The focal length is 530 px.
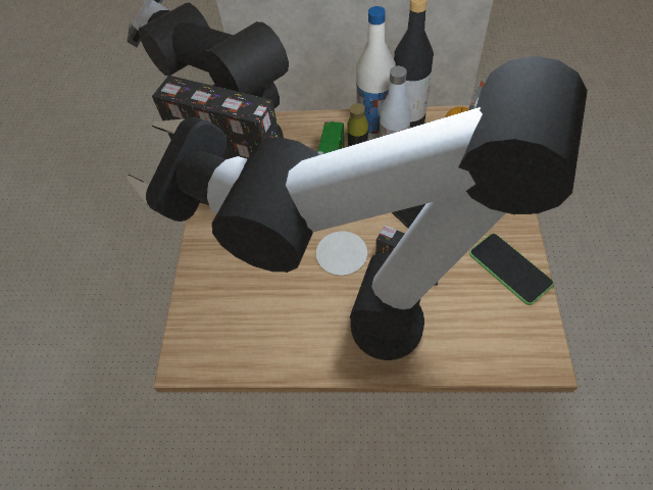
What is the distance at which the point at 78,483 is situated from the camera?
1.643 m

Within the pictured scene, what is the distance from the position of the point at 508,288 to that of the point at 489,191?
52.2 cm

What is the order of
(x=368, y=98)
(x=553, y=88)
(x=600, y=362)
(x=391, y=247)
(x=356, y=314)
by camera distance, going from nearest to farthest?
(x=553, y=88), (x=356, y=314), (x=391, y=247), (x=368, y=98), (x=600, y=362)

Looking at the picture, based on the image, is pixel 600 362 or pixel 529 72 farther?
pixel 600 362

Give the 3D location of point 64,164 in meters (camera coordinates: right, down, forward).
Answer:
(-1.168, -0.358, 2.368)

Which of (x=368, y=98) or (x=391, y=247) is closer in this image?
(x=391, y=247)

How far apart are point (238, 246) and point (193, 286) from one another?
1.606ft

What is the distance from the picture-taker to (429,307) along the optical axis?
947mm

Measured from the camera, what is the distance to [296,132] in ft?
3.932

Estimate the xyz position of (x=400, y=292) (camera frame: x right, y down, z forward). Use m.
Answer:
(0.102, 0.065, 0.732)

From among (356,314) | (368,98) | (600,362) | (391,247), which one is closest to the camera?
(356,314)

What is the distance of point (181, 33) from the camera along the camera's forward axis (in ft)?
3.277

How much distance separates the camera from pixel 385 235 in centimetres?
96.1

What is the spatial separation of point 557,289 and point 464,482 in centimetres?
75.5

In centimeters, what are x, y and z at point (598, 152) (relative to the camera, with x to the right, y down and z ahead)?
(113.5, -38.6, 221.4)

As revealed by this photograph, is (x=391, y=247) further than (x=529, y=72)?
Yes

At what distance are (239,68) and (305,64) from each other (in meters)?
0.724

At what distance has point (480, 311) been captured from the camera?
93.7 cm

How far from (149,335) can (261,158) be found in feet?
5.027

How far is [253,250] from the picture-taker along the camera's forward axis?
54.0cm

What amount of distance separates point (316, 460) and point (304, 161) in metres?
1.336

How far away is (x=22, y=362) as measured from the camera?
1870 mm

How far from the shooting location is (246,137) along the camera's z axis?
858 mm
